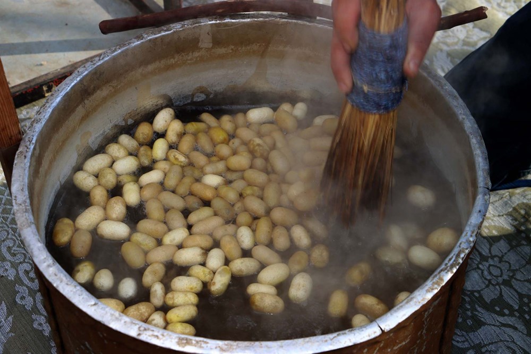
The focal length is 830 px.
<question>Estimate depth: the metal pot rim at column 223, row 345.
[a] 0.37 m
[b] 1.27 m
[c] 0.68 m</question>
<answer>[c] 0.68 m</answer>
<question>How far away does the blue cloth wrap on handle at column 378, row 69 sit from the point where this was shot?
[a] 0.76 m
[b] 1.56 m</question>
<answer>[a] 0.76 m</answer>
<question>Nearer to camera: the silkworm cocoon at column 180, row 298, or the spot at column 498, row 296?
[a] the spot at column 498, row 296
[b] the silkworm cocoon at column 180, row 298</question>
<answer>[b] the silkworm cocoon at column 180, row 298</answer>
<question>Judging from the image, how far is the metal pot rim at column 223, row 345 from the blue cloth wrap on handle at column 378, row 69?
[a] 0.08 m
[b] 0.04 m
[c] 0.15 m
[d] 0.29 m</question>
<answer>[d] 0.29 m</answer>
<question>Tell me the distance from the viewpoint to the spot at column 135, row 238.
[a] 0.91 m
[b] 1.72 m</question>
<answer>[a] 0.91 m</answer>
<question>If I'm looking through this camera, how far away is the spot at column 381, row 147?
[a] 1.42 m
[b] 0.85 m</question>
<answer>[b] 0.85 m</answer>
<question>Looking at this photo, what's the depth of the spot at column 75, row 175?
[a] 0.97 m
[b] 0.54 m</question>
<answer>[a] 0.97 m</answer>
